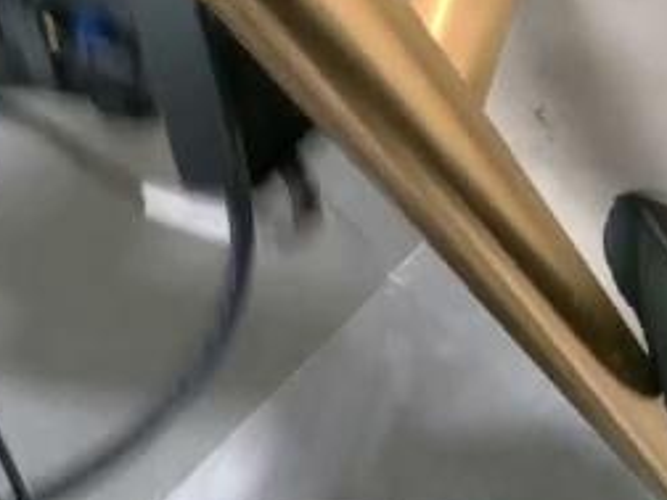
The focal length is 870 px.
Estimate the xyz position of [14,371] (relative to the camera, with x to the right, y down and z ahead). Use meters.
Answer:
(-0.309, 0.119, 0.807)

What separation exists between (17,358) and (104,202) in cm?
18.9

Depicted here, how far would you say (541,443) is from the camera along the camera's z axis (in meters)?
0.790

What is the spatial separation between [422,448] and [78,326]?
35.5cm

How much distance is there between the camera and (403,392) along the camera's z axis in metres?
0.895

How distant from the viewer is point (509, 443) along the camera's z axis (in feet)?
2.644

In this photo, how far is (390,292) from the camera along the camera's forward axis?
0.953 m

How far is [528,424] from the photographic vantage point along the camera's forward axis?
0.803m

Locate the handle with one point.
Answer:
(427, 123)

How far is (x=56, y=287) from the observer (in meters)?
0.770

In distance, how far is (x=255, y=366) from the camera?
0.951 meters

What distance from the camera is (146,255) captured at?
0.791m

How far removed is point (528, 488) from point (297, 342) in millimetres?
292

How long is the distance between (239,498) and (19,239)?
1.395 ft

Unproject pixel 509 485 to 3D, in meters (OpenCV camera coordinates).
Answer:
(0.154, 0.209, 0.789)
